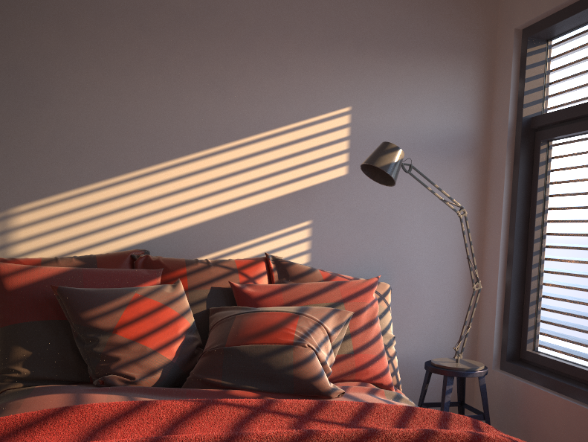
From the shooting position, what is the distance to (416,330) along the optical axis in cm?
382

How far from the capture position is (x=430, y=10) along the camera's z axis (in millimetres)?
3845

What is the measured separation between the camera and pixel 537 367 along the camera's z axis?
3.53 metres

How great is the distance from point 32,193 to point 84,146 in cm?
35

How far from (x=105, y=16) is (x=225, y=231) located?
1.23 metres

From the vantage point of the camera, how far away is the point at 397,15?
3802mm

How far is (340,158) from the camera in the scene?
12.2 feet

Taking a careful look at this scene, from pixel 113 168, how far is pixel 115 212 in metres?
0.22

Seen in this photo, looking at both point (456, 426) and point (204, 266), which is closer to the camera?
point (456, 426)

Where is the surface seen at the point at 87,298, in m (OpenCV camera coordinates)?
(-0.84, 0.32, 2.69)

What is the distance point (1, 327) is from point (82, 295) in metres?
0.35

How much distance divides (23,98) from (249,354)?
1.80 m

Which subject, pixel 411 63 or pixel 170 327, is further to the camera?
pixel 411 63

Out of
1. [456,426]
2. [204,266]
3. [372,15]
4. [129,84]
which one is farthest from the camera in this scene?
[372,15]

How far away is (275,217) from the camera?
3.64 m

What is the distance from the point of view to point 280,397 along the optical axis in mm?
2487

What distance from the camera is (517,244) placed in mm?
3693

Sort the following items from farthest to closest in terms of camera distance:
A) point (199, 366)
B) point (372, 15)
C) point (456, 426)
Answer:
point (372, 15) → point (199, 366) → point (456, 426)

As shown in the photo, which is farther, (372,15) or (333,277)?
(372,15)

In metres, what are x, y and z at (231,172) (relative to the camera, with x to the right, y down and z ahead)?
(-0.33, -0.26, 3.58)

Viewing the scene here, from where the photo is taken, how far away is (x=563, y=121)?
347 centimetres

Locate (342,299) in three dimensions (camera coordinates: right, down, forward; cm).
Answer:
(23, 37, 307)

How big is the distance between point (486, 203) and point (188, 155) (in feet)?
5.80
